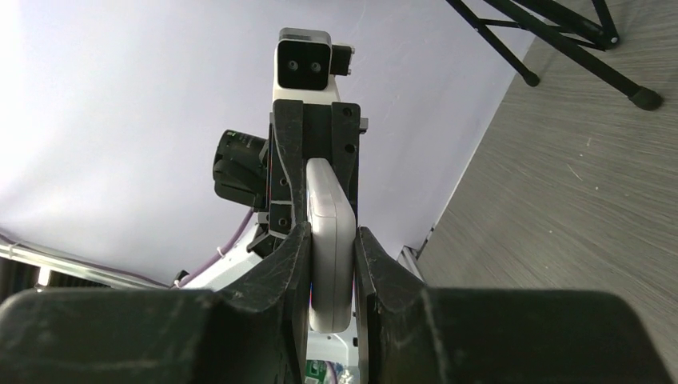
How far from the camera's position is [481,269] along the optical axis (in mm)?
531

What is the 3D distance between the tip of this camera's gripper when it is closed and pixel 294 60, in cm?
17.5

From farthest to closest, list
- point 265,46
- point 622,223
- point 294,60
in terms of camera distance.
point 265,46 → point 622,223 → point 294,60

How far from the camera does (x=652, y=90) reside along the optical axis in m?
0.366

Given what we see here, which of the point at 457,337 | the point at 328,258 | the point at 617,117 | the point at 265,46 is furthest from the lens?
the point at 265,46

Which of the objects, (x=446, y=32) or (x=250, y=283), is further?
(x=446, y=32)

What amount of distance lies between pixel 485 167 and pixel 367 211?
10.90 inches

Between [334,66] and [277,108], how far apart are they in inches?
2.42

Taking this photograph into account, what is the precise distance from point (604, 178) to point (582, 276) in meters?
0.113

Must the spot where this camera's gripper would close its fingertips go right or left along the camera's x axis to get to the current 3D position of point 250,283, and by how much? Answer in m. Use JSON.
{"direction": "left", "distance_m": 0.019}

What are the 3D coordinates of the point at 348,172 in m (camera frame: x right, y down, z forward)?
(0.006, -0.015, 0.242)

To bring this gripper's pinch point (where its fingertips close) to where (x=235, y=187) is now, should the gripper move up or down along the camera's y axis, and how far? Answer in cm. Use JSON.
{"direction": "up", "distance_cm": 2.3}

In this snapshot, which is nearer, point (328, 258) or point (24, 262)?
point (328, 258)

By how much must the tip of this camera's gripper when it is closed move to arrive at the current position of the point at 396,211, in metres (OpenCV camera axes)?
(0.131, 0.025, 0.643)

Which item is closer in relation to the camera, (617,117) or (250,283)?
(250,283)

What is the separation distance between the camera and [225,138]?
34.6cm

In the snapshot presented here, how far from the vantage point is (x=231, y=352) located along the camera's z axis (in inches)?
1.76

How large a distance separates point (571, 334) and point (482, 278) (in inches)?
21.35

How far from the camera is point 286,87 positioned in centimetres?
28.4

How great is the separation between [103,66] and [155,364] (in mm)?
796

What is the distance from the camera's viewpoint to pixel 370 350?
69mm

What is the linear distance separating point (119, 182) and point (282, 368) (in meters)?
0.797

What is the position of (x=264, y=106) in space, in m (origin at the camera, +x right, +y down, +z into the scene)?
(-0.154, -0.175, 0.694)

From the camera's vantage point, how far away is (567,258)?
0.394 metres

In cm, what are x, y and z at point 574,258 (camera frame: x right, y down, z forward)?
(26.3, 7.3, 38.6)

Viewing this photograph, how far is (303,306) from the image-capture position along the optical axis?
9.7 cm

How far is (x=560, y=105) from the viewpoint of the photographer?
1.608 feet
